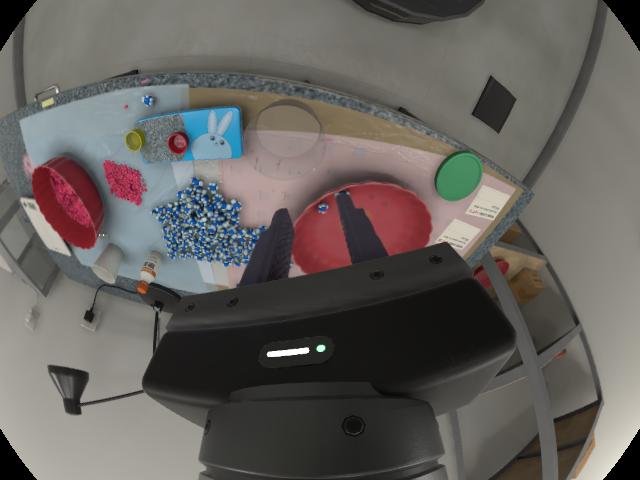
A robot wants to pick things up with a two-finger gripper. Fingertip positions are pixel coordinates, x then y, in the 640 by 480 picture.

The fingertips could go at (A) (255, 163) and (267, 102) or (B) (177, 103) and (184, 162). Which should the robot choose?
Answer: B

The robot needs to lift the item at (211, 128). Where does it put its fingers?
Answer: [[178, 102], [188, 163]]

